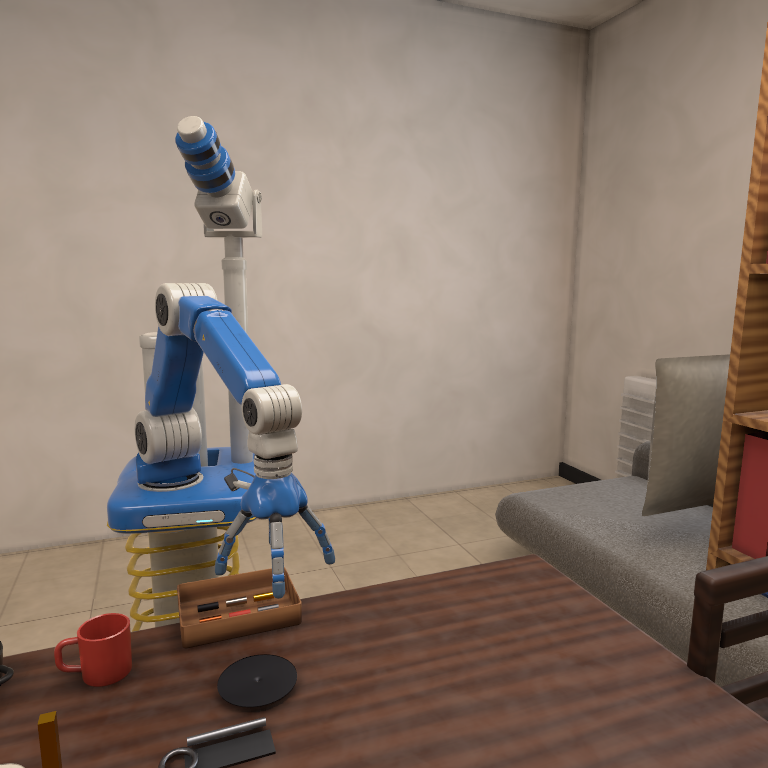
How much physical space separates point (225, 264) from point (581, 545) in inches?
70.39

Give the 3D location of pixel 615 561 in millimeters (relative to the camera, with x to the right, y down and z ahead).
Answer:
(866, 664, 2219)

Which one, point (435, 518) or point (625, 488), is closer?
point (625, 488)

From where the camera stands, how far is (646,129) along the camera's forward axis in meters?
3.444

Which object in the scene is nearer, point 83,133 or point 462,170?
point 83,133

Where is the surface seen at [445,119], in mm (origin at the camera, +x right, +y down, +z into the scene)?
(370, -1591, 3568)

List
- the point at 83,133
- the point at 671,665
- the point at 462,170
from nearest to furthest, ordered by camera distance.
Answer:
the point at 671,665
the point at 83,133
the point at 462,170

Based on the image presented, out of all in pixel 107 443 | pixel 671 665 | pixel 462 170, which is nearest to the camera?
pixel 671 665

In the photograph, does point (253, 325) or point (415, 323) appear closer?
point (253, 325)

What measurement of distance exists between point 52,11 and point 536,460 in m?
3.799

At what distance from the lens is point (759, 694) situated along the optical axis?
1075 mm

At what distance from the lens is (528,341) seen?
4056 millimetres

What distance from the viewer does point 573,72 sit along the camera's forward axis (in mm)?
3830

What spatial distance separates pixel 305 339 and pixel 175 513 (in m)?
2.341

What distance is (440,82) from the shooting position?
351.8cm

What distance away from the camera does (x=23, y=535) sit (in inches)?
122.48

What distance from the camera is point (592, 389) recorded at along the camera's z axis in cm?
400.1

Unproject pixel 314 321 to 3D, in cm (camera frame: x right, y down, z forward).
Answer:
(-40.8, -36.7, 348.6)

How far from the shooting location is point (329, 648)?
3.508ft

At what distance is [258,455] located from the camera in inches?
35.20

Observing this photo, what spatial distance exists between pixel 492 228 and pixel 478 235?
111mm

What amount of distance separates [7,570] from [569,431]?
3496 mm

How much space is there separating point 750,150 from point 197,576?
3.083 m
